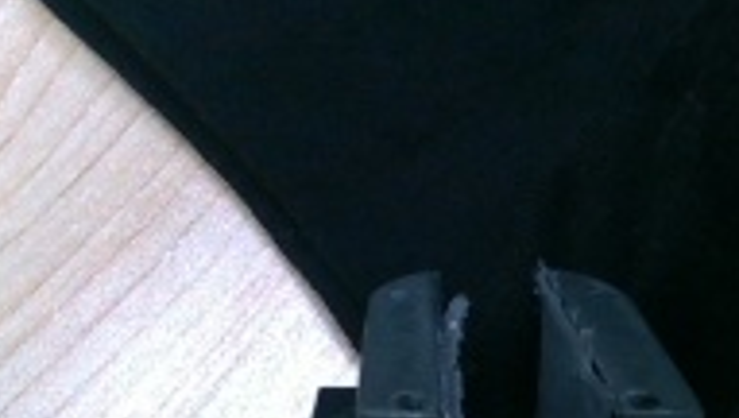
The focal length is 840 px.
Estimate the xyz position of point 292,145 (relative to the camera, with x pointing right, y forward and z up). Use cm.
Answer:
(-1.0, 11.6, 0.8)

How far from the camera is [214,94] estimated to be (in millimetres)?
120

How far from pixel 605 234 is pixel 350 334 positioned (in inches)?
1.35

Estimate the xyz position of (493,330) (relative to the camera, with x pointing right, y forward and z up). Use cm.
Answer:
(1.5, 9.7, -1.4)

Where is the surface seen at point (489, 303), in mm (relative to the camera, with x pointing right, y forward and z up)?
(14, 98, -11)

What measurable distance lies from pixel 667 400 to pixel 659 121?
0.053m

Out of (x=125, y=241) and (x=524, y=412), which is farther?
(x=125, y=241)

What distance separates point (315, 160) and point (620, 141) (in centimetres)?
4.1

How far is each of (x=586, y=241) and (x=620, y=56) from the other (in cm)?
3.7

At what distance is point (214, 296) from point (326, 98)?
0.032m

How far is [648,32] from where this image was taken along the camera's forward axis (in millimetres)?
127

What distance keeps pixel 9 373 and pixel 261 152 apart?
0.044m

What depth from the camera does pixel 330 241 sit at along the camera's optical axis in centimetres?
10.6

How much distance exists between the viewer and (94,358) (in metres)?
0.112

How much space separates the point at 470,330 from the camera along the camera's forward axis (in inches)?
3.81

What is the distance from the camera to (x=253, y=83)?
0.121m

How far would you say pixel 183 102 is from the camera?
121 millimetres

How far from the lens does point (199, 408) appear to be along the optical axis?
10.9cm

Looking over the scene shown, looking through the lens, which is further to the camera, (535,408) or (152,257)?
(152,257)

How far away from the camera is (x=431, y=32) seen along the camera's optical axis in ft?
0.424

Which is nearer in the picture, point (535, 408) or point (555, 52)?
point (535, 408)
